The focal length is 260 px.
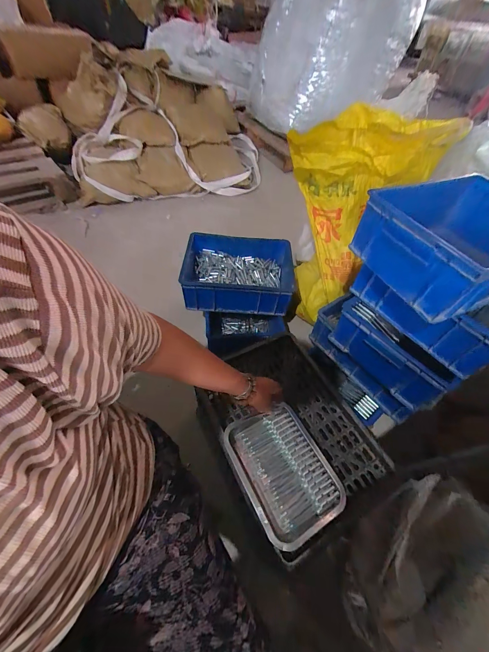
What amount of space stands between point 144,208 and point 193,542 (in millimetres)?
1855

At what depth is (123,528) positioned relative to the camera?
12.93 inches

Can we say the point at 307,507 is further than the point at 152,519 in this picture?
Yes

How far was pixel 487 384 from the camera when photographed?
2.623 ft

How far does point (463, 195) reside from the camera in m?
0.575

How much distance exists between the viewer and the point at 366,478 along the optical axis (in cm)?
60.9

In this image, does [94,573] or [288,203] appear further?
[288,203]

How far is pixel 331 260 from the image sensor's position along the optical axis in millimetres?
936

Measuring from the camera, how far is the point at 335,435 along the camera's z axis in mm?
657

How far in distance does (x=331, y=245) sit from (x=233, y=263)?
39.6 centimetres

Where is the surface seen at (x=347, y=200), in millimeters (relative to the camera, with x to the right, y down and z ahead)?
(326, -399, 824)

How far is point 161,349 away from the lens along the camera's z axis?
0.411 m

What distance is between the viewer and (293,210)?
1588 mm

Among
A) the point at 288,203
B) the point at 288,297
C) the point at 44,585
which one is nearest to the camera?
the point at 44,585

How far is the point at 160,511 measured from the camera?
372mm

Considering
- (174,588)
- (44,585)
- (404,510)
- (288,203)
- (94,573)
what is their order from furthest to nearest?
(288,203) > (404,510) > (174,588) > (94,573) > (44,585)

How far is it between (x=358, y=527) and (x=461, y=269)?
66.8 cm

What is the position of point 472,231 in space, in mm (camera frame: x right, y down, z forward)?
(547, -226, 622)

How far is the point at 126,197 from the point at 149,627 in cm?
196.4

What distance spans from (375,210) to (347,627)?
0.971m

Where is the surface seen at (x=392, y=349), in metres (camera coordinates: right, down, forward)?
(0.352, 0.056, 0.615)

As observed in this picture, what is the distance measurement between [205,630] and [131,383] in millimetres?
771

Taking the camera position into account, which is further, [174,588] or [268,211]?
[268,211]
